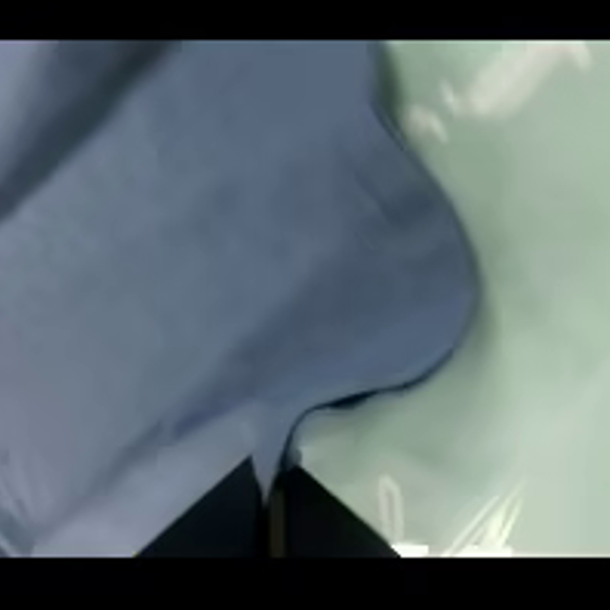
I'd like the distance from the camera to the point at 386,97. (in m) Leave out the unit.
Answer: 0.180
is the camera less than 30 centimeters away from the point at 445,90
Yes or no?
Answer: yes
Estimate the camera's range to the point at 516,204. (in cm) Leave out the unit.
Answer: 17.1
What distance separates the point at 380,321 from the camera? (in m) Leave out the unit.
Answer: 0.208
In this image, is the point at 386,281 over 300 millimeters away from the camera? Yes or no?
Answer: no
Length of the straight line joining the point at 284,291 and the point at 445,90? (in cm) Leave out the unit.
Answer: 8.0
